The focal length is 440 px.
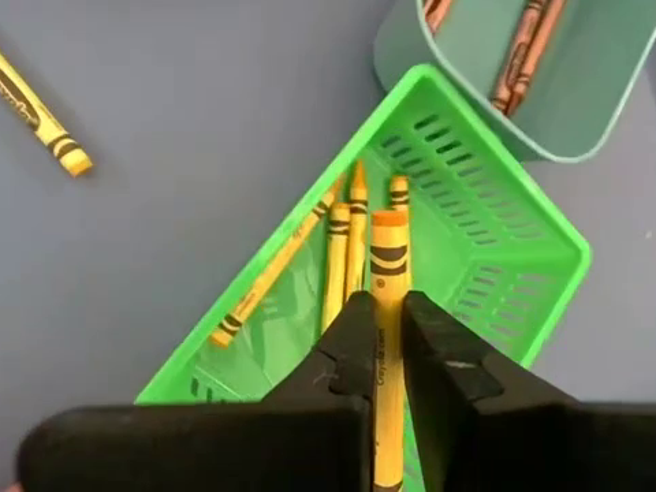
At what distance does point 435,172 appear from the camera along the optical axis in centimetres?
19.4

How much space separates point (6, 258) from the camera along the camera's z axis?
0.162 meters

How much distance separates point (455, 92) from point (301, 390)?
0.427 feet

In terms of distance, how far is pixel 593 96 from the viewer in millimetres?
196

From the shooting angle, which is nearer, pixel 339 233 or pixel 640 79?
pixel 339 233

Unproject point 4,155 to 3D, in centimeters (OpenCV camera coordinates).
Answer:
(-11.4, -3.2, 16.1)

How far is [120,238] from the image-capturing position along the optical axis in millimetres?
174

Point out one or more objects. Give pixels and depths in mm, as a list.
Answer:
- yellow crayon (387,260): 100 mm
- green tray (511,286): 201 mm

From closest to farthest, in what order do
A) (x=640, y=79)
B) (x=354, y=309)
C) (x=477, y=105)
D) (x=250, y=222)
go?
(x=354, y=309) → (x=477, y=105) → (x=250, y=222) → (x=640, y=79)

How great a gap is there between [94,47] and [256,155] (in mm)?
71

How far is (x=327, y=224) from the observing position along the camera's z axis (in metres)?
0.199

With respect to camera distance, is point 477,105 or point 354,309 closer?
point 354,309

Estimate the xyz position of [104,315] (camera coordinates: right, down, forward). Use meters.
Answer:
(-0.084, 0.026, 0.172)

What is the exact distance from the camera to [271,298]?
0.630 feet

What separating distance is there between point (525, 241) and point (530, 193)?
0.032 meters

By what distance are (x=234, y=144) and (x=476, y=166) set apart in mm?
99

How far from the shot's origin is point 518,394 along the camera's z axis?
0.060 m

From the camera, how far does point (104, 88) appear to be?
0.171m
